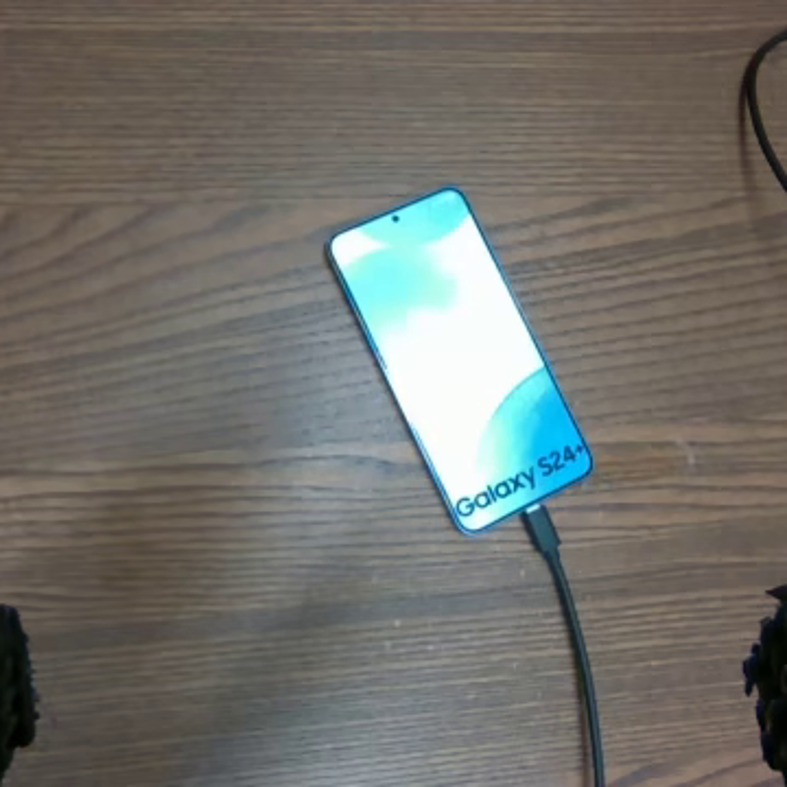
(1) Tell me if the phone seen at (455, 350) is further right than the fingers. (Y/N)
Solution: Y
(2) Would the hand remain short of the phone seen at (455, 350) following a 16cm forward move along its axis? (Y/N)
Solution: Y
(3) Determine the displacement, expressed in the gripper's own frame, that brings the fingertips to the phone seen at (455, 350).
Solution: 4.0cm right, 5.9cm down, 24.6cm forward
